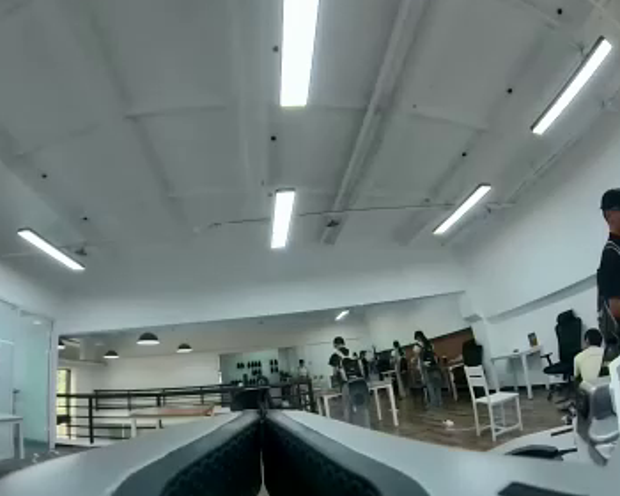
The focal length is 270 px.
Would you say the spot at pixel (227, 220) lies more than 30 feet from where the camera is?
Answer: No
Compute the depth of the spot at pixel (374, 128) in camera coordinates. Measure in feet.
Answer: 9.6
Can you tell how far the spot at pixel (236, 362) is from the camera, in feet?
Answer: 14.4
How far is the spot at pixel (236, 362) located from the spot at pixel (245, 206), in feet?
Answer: 9.0
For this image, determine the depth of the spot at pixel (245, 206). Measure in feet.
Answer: 12.7
